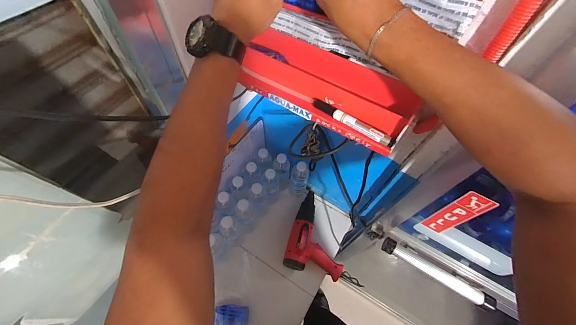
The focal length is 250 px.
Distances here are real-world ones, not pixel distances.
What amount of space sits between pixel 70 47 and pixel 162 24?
32.8 centimetres

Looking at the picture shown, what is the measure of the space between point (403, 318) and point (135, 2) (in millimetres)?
1893

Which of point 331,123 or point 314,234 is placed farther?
point 314,234

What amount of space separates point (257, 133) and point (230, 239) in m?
0.330

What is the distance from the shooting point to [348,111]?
0.399 metres

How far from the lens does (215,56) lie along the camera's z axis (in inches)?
11.78

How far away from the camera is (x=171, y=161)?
0.275 m

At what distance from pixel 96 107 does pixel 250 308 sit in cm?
69.7

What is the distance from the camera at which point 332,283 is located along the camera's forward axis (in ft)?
4.991

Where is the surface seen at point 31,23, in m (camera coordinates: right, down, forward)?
(-0.463, -0.250, 0.447)

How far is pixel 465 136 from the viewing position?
0.257 m

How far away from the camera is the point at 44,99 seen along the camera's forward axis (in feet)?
1.709

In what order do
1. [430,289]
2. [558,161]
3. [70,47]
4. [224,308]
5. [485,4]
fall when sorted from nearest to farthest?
[558,161] → [485,4] → [70,47] → [224,308] → [430,289]

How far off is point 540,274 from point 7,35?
2.642 feet

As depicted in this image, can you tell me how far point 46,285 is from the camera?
0.420 metres

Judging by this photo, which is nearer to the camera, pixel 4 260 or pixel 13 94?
pixel 4 260

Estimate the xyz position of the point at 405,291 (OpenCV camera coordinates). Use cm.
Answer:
(75.6, 82.5, 159.2)

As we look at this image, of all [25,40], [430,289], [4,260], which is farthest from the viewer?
[430,289]

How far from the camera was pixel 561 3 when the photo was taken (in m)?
0.247

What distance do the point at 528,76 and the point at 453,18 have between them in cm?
11.6

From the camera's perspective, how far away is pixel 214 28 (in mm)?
290

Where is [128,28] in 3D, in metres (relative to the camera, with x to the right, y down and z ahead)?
(-0.207, -0.174, 0.322)
